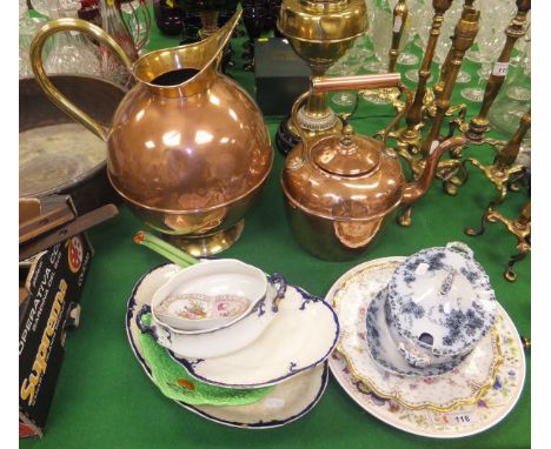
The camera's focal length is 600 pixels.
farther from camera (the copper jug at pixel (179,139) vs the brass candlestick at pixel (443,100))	the brass candlestick
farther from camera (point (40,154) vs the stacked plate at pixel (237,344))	point (40,154)
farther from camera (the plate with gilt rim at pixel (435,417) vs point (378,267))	point (378,267)
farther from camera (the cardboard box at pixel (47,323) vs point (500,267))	point (500,267)
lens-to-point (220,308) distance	87.0 cm
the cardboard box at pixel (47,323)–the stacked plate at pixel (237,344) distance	28.0 cm
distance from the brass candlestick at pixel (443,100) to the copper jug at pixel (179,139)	51.3 cm
